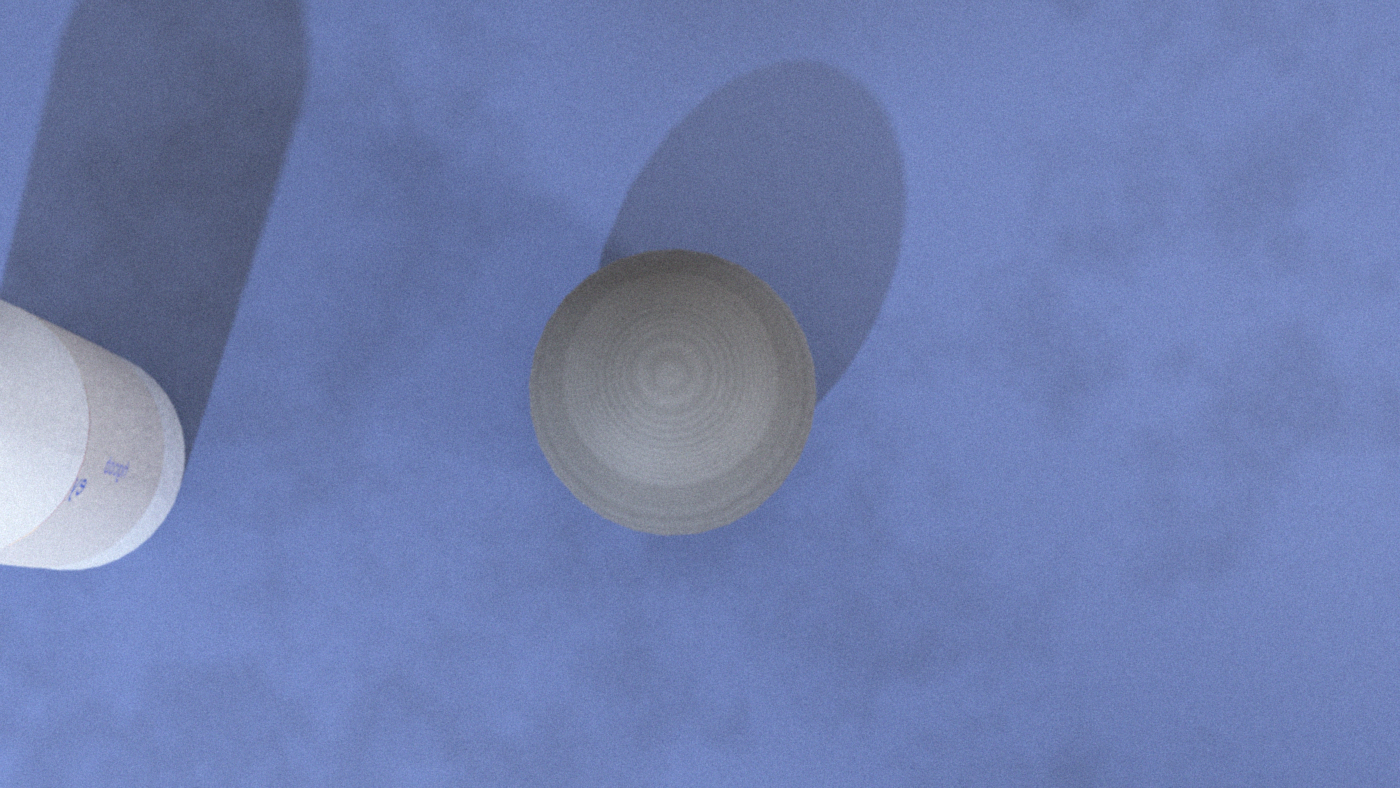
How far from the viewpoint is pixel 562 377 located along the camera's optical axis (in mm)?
351

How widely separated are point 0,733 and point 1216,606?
0.244 meters

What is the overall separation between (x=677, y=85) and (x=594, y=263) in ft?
0.135

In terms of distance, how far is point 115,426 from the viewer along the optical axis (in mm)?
350

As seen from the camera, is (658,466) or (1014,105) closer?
(658,466)

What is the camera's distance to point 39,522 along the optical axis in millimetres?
332

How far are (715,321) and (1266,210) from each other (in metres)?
0.128

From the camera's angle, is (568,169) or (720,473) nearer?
(720,473)

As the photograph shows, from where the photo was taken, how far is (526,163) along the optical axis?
40.3 cm

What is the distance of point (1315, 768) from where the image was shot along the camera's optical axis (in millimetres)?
387

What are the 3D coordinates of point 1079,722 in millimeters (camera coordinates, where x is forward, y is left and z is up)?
(388, -76, -65)

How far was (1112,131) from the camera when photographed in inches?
15.86

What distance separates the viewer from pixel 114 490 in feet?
1.166

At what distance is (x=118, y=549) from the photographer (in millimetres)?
385

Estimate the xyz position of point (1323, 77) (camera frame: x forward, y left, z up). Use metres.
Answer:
(0.404, -0.129, 0.066)

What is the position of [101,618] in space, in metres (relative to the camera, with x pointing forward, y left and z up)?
(0.392, 0.120, -0.045)

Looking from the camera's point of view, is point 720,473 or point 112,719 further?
point 112,719

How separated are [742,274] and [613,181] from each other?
0.054 meters

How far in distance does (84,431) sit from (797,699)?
14.7 cm

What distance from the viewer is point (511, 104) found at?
15.92 inches

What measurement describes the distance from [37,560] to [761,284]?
0.469 ft
